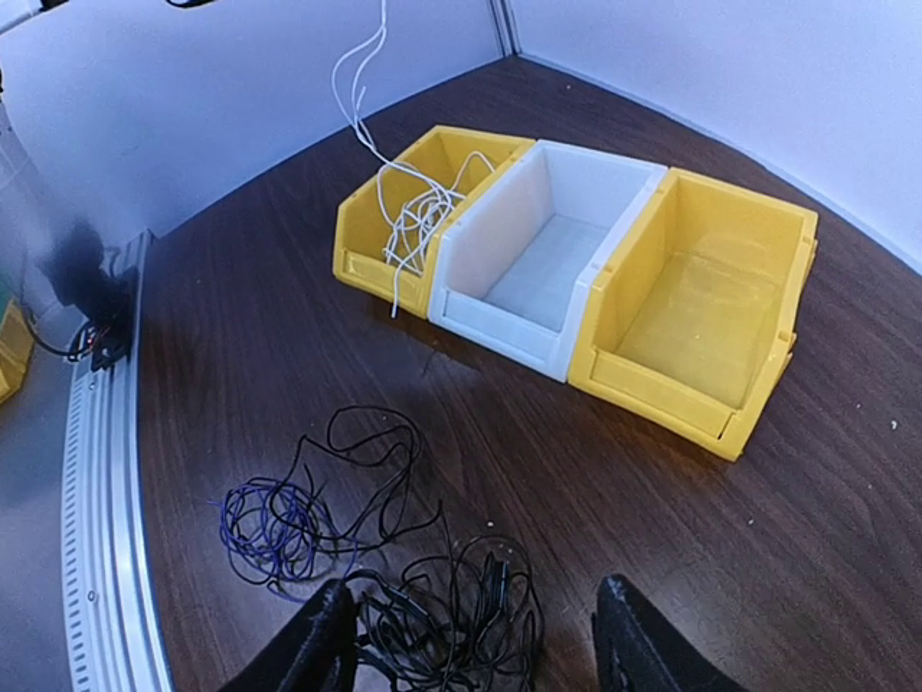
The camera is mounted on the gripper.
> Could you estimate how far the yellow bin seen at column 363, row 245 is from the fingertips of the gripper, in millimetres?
approximately 380 mm
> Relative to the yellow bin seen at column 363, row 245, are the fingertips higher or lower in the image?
lower
